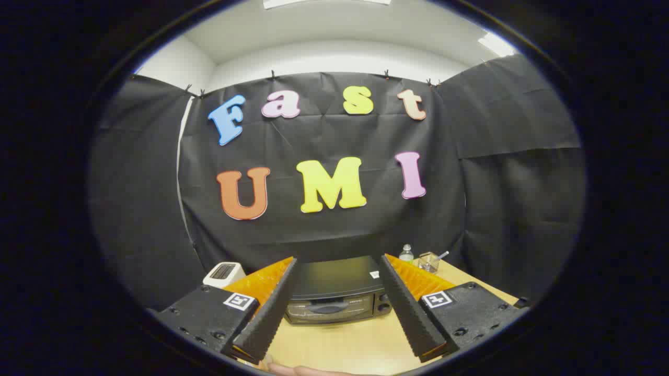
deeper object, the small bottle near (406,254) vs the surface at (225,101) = The surface at (225,101).
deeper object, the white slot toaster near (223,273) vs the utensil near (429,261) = The utensil.
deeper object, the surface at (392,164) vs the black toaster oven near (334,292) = The surface at (392,164).
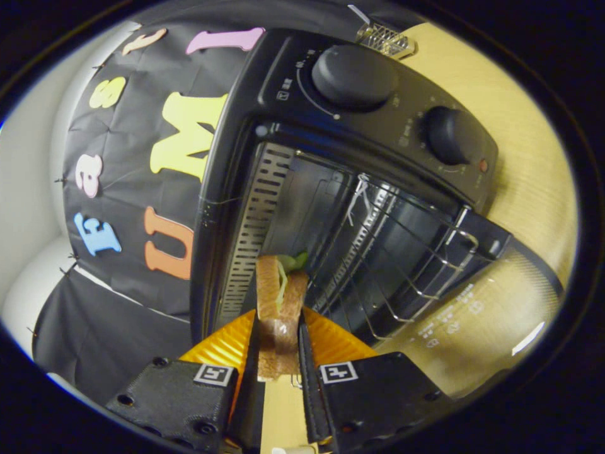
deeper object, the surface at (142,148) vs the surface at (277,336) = The surface at (142,148).
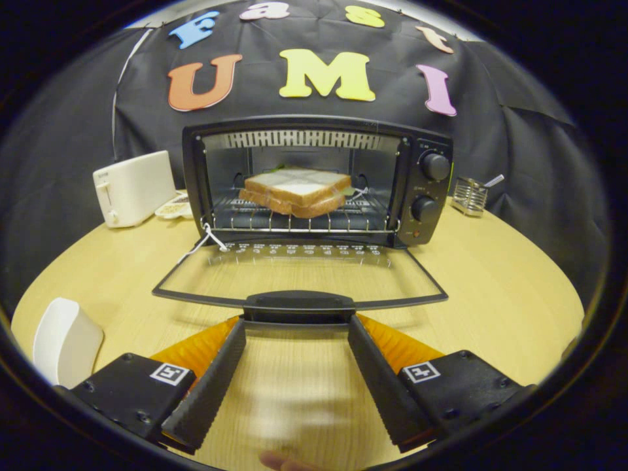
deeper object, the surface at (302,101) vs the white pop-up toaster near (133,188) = The surface at (302,101).
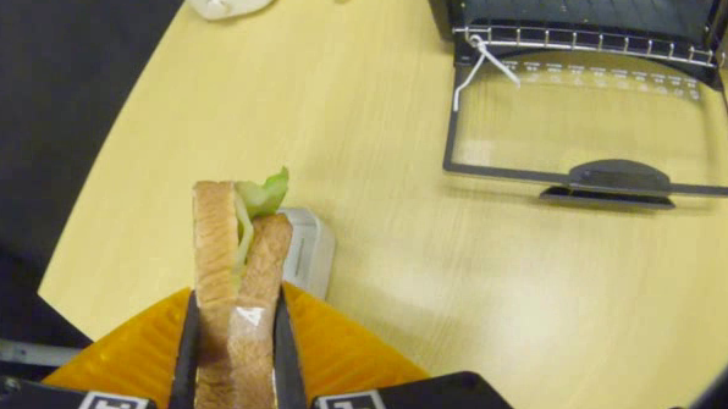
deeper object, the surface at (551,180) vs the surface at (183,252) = The surface at (183,252).
